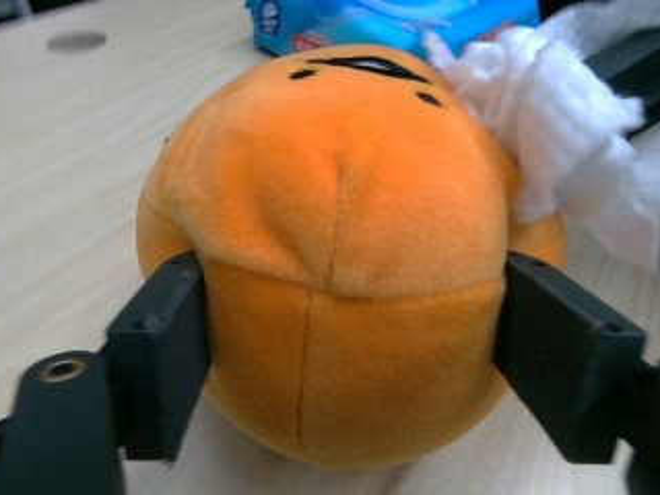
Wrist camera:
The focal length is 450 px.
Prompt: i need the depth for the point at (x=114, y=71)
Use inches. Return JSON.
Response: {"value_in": 13.5}

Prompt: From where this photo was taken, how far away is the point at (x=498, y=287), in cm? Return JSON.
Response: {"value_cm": 8.5}

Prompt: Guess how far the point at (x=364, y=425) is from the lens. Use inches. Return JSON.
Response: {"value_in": 3.3}

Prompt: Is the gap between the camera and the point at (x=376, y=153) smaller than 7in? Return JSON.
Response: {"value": true}

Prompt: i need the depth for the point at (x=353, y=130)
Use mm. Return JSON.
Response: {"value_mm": 82}

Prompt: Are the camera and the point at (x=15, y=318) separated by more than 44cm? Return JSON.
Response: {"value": false}

